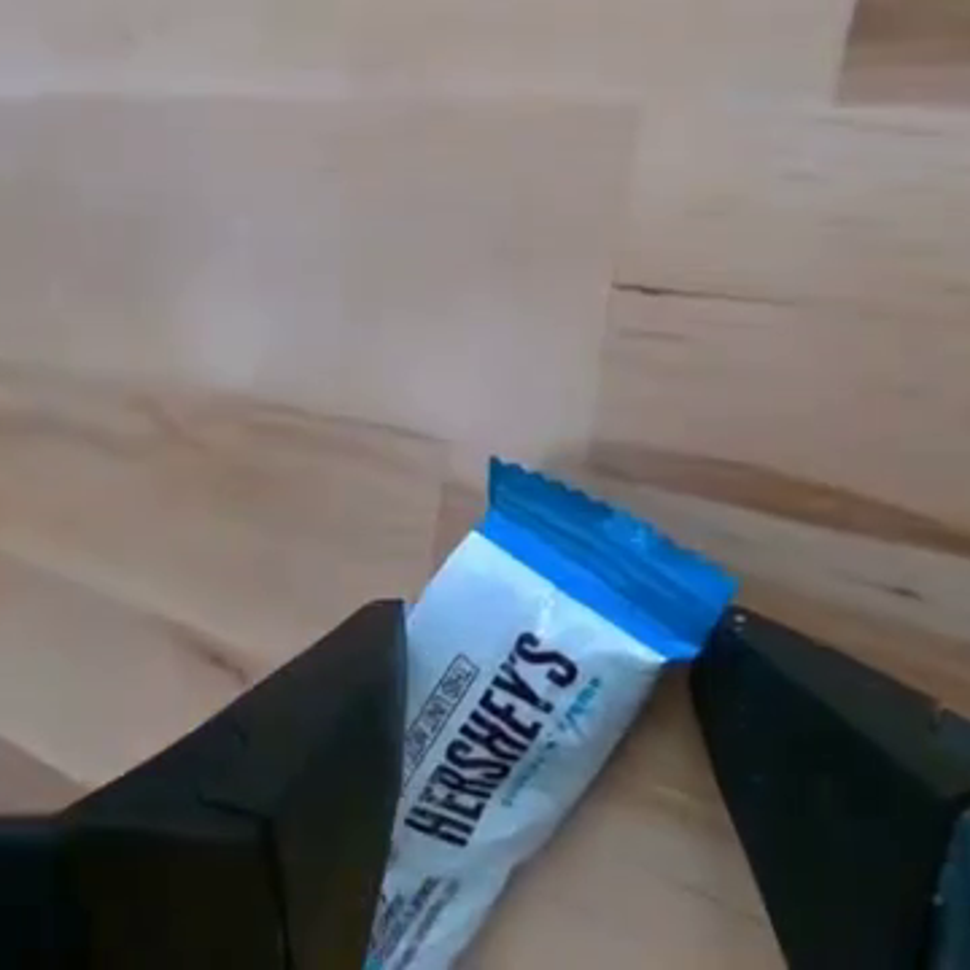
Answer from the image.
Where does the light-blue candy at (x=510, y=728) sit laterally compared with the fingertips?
Left by 0.008 m.
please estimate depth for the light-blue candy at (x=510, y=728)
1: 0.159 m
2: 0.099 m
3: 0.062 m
2: 0.099 m
